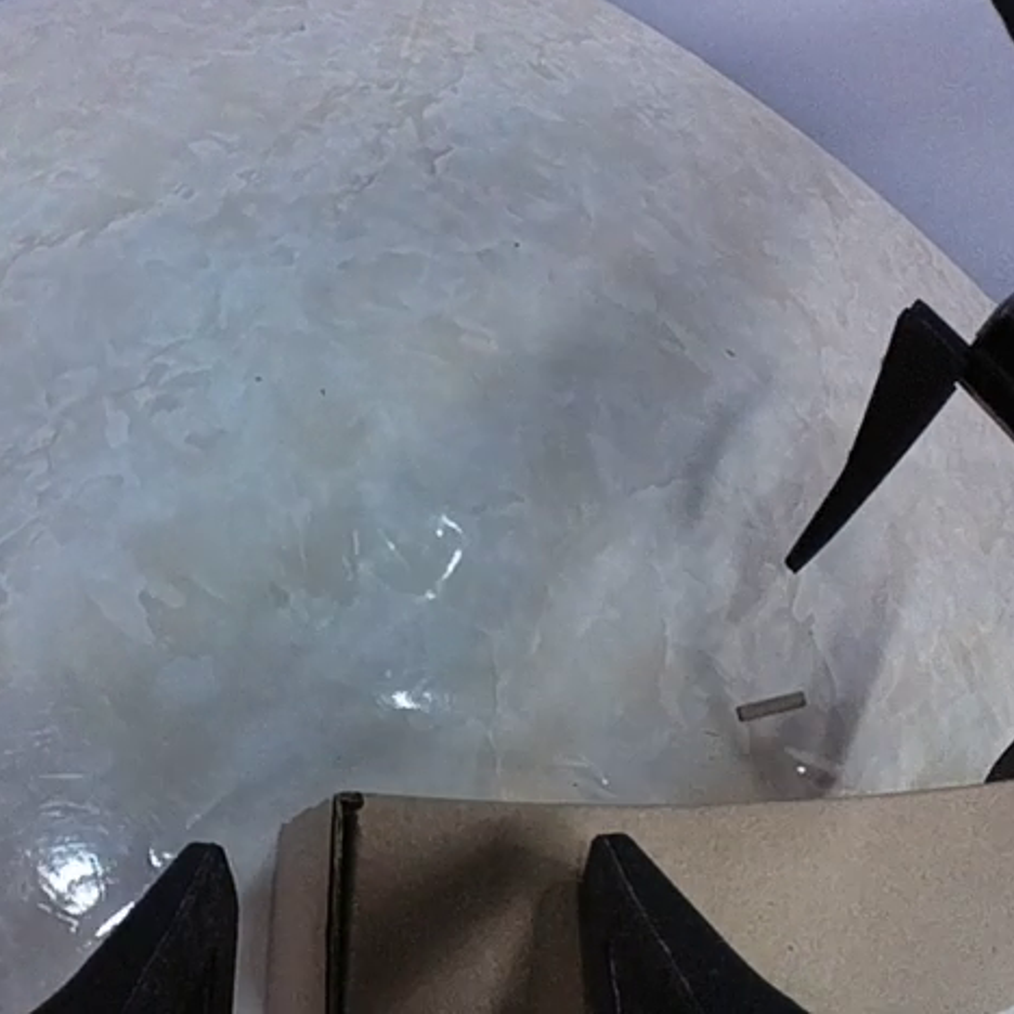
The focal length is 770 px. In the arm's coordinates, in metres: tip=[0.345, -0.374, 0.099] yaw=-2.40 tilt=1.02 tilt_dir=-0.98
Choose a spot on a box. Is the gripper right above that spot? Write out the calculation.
Box: at (937, 900)
Spot straight below the gripper: (406, 873)
Gap right in the image ≈ 0.093 m
Gap up in the image ≈ -0.017 m
Image right, in the arm's axes = (cos(yaw), sin(yaw)) = (cos(-2.40), sin(-2.40)) = (-0.737, -0.675)
Image up, in the arm's axes = (-sin(yaw), cos(yaw)) = (0.675, -0.737)
Move = gap right × image right + gap up × image up = 0.093 × (-0.737, -0.675) + (-0.017) × (0.675, -0.737) = (-0.080, -0.050) m
New position = tip + move = (0.345, -0.374) + (-0.080, -0.050) = (0.265, -0.424) m
Distance to move = √((-0.080)² + (-0.050)²) = 0.094 m
Lined up (within 0.02 m)? 0.094 ≥ 0.02, so no
